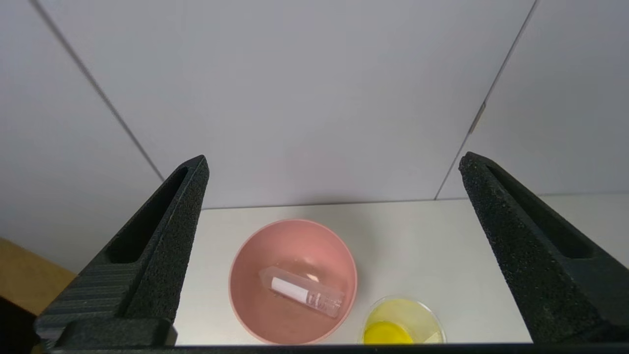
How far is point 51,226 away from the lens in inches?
21.67

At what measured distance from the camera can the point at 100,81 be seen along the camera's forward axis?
0.299 meters

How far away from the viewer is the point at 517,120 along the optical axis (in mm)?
360

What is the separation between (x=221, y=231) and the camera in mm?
486

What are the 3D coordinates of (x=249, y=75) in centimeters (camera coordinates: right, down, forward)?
(-5.9, -9.4, 30.2)

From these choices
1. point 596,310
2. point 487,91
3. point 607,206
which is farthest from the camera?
point 607,206

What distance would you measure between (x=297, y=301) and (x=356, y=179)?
181 mm

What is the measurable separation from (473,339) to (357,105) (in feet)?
1.044

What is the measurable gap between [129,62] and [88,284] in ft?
0.907

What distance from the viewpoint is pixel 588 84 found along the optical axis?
0.321 m

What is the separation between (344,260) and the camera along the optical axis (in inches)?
15.50

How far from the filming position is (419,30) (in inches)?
10.63

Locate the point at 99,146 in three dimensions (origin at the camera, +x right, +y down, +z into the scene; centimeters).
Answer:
(-25.3, -3.3, 37.5)

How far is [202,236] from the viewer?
1.583 ft

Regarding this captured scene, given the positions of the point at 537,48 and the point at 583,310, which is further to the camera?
the point at 537,48

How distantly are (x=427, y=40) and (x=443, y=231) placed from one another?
11.62 inches

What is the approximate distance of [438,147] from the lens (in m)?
0.396

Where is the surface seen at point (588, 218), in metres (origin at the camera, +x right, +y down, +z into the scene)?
(0.416, 0.065, 0.470)

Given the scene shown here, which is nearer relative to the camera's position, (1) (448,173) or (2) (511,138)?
(2) (511,138)

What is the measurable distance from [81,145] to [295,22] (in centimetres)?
29.6

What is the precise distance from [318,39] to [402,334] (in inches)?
13.83

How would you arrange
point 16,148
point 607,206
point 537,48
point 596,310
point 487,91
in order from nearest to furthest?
point 596,310, point 537,48, point 487,91, point 16,148, point 607,206

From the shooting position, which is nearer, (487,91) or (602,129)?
(487,91)
